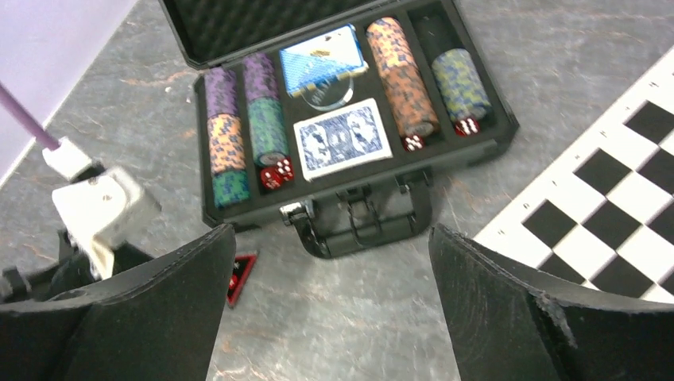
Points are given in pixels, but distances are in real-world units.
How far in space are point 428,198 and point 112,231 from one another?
0.872 ft

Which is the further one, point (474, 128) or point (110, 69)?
point (110, 69)

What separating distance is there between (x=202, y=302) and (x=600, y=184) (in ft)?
1.232

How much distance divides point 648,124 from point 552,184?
11.0 centimetres

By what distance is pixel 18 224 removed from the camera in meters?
0.501

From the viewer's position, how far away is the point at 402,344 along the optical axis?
1.082 ft

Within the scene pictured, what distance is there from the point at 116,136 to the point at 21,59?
22.0 centimetres

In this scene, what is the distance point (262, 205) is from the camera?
0.355 metres

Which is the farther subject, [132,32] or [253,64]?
[132,32]

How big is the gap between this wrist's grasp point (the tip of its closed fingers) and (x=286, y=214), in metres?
0.205

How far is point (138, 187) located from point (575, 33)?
0.471 m

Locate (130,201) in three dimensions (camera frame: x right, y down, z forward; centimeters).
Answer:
(-13.4, 0.6, 22.4)

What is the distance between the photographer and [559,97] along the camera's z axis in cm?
37.0

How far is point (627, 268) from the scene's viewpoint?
30.4 centimetres

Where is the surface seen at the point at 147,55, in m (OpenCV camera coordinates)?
(-0.304, -0.220, 0.552)

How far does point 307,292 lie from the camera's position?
0.368m

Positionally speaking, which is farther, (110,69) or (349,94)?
(110,69)

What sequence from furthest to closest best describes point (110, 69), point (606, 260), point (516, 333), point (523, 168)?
point (110, 69) > point (523, 168) > point (606, 260) > point (516, 333)

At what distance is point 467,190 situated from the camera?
14.24 inches

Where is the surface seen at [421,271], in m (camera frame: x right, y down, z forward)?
(0.087, 0.081, 0.347)

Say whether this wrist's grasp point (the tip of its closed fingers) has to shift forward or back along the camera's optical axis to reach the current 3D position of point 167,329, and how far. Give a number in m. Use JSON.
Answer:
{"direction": "back", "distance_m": 0.061}

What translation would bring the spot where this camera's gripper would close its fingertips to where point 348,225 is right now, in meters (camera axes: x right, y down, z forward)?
(0.016, 0.020, 0.228)

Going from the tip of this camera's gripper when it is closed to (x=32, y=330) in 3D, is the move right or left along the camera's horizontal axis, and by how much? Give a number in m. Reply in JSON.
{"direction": "left", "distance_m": 0.043}

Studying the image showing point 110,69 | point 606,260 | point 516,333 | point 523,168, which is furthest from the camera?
point 110,69

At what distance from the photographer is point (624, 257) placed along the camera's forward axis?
12.12 inches

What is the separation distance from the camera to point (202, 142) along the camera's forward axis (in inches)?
15.91
